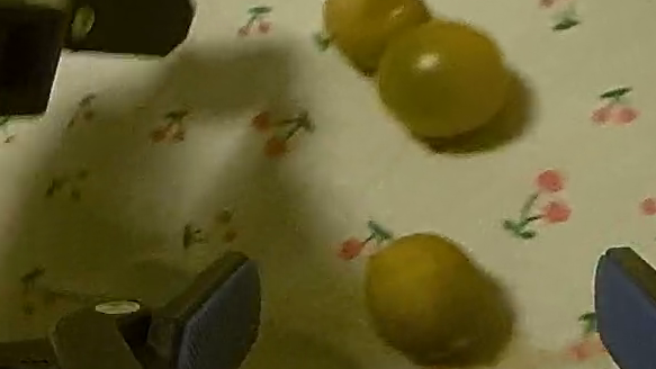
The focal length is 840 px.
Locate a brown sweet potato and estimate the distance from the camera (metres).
There isn't a brown sweet potato in this view.

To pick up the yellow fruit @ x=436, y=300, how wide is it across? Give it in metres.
About 0.025 meters.

